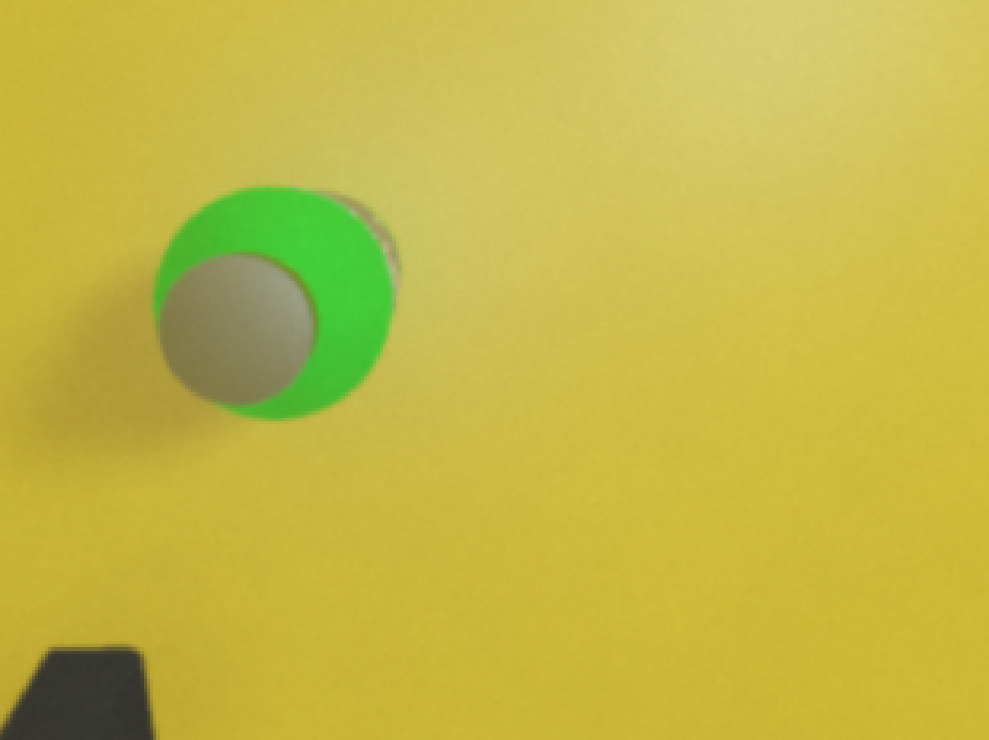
(1) Operator check: the bottle left or right of TCP?
Solution: Left
(2) find the forward offset of the bottle from the fingertips along the tool axis
I need it in millimeters.
Solution: ~117 mm
